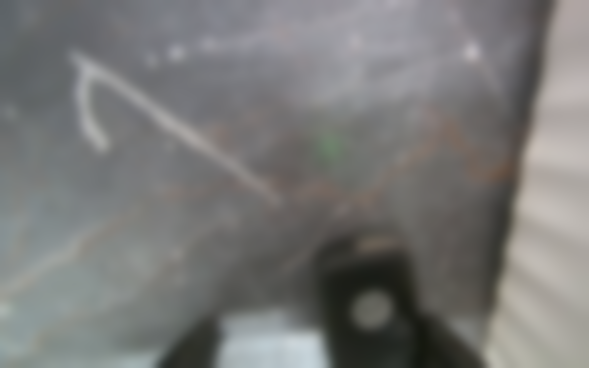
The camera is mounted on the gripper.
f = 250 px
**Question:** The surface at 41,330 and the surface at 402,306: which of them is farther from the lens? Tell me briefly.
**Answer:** The surface at 41,330, I'd say.

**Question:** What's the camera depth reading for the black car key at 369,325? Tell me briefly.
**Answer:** Roughly 8.0 centimetres from the viewpoint.

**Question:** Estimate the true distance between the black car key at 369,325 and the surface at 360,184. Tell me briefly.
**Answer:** About 4.4 centimetres, straight-line.

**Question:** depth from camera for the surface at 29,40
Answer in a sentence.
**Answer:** I'd estimate 7.6 centimetres.

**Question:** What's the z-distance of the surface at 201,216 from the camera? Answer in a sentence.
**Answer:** I'd say 8.8 centimetres.

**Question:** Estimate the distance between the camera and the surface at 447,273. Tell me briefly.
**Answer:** 9.2 centimetres.

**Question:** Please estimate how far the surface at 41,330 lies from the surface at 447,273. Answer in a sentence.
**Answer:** The distance is about 15.0 centimetres.

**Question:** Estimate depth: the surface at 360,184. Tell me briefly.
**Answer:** Roughly 8.4 centimetres from the viewpoint.

